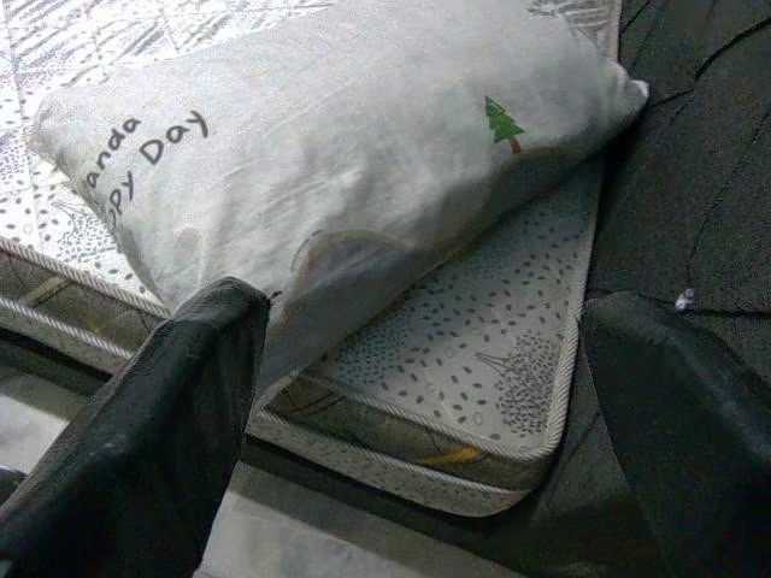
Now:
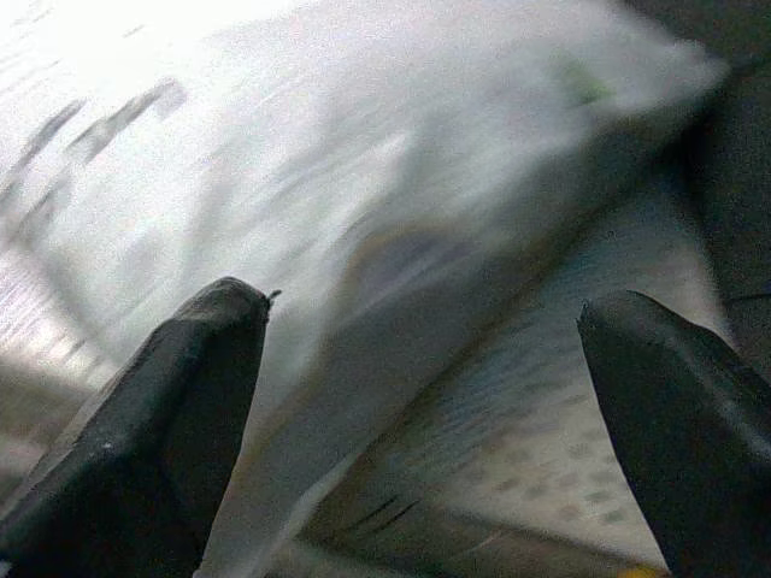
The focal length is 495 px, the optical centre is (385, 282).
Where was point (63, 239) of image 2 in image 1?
[129, 223]
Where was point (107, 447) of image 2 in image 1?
on the gripper
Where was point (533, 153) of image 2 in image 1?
[445, 183]
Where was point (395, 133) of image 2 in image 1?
[349, 167]
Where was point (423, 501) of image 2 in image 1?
[349, 397]
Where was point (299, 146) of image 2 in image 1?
[284, 175]
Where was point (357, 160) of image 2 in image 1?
[320, 188]
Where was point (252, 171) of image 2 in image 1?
[252, 192]
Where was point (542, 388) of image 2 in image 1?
[442, 335]
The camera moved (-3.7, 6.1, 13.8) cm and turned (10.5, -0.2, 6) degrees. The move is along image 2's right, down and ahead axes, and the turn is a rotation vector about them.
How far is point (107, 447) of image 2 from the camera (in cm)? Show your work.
In image 1: it moves with the camera, so can't triangulate
Depth by eye: about 5.5 cm
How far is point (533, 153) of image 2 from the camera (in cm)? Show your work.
In image 1: (445, 183)
Lens distortion: small
Corrected for the turn = (445, 183) rotated by (-10.5, 0.2, -6) degrees = (440, 269)
Shift in y = 269 - 153 = 116 px
Pixels from centre = 269 - 282 = -13 px
Depth = (focal length * move down - pixels from centre * move ahead) / shift = (495 * 6.1 - (-13) * 13.8) / 116 = (3019.5 - (-179.4)) / 116 = 3198.9 / 116 = 27.6 cm
